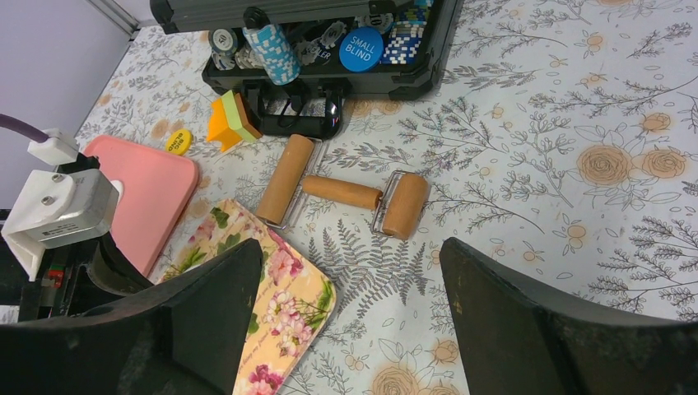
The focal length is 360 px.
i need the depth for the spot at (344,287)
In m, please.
0.353m.
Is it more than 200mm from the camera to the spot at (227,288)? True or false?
False.
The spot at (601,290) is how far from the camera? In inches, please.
10.6in.
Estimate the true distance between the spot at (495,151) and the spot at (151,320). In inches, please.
13.3in.
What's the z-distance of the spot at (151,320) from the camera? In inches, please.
2.7in.
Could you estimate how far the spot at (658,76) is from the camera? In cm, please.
31.4cm.
